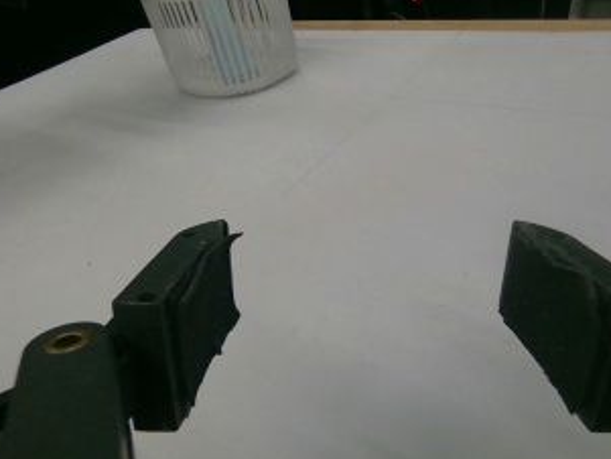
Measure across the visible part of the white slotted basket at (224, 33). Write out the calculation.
Physical size ≈ 11.5 cm
Edges: (161, 46), (295, 46)
Apparent size = 295 − 161 = 134 px
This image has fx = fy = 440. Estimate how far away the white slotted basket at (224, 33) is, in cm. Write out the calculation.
Depth = focal length × physical size / apparent size = 440 × 11.5 / 134 = 37.8 cm
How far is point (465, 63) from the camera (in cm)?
35.6
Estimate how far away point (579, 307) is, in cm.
7.7
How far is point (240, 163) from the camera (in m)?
0.293
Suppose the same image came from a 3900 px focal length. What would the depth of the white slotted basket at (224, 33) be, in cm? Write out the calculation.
Depth = focal length × physical size / apparent size = 3900 × 11.5 / 134 = 334.7 cm
